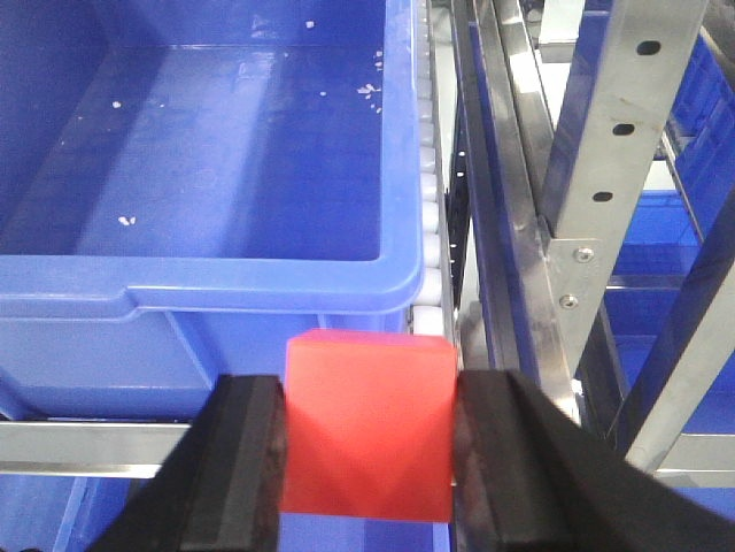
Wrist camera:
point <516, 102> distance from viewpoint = 56.8cm
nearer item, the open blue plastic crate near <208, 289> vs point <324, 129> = the open blue plastic crate near <208, 289>
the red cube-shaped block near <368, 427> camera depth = 11.0cm
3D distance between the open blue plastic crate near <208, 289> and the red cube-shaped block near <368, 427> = 13.9cm
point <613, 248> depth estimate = 40.2cm
